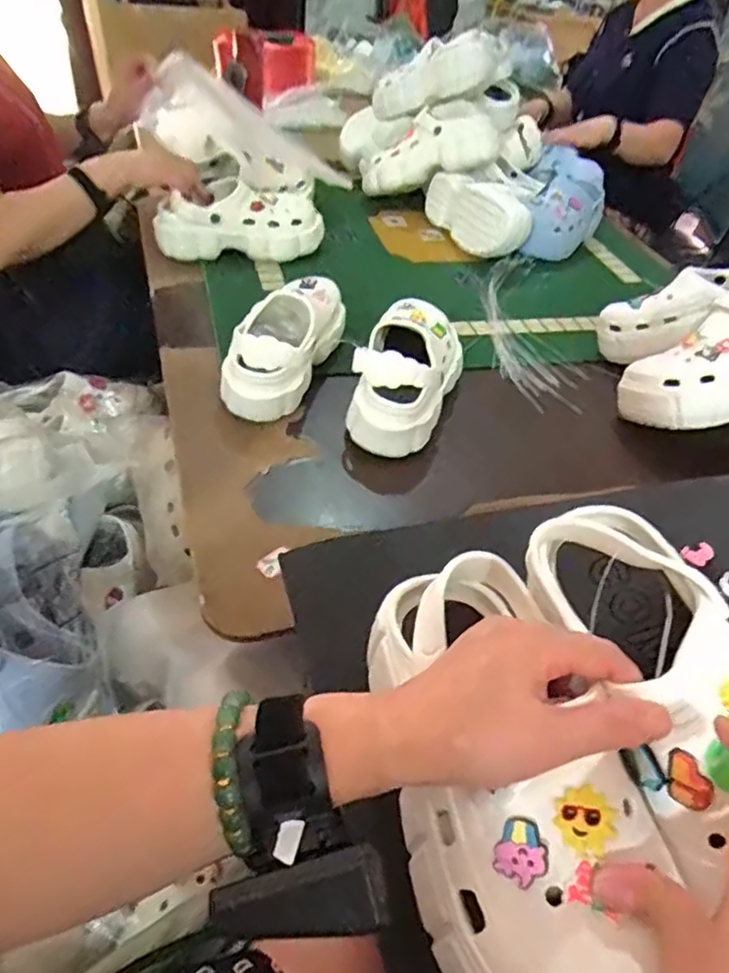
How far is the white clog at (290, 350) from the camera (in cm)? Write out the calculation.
Endpoints: (325, 277), (235, 416)
Real span ~ 21.0 cm
Span in the image = sqrt((325 - 235)**2 + (416 - 277)**2) = 166 px
Focal length ~ 630 px
Depth = focal length * real span / span in the image = 630 * 21.0 / 166 = 79.7 cm
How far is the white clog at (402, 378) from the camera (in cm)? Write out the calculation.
Endpoints: (432, 304), (364, 451)
Real span ~ 20.3 cm
Span in the image = sqrt((432 - 364)**2 + (451 - 304)**2) = 162 px
Depth = focal length * real span / span in the image = 630 * 20.3 / 162 = 78.9 cm
